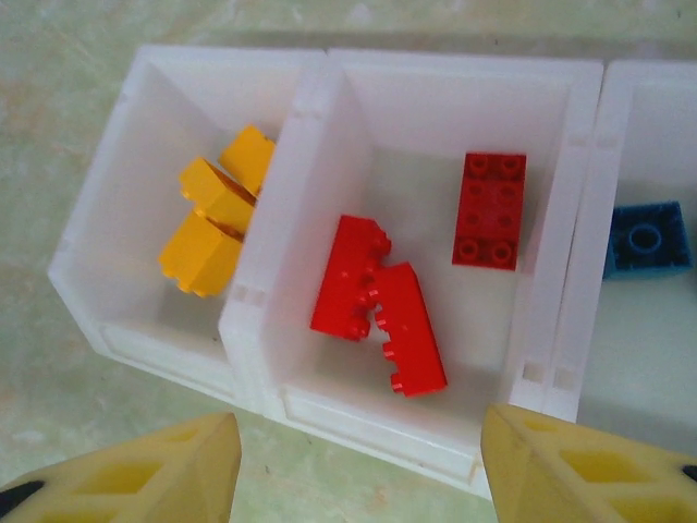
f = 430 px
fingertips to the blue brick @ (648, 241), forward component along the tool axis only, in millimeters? 114 millimeters
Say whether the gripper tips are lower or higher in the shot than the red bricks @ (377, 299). lower
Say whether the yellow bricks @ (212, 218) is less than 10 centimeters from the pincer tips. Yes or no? no
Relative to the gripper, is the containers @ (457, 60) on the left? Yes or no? no
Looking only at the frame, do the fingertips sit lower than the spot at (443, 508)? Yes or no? no
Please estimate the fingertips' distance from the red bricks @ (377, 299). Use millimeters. 126 millimeters
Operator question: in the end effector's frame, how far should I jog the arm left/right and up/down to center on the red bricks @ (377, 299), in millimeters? right: 11 millimeters, then down: 36 millimeters
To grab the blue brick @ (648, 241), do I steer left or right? right
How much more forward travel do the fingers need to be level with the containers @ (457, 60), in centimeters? 13.4 centimeters
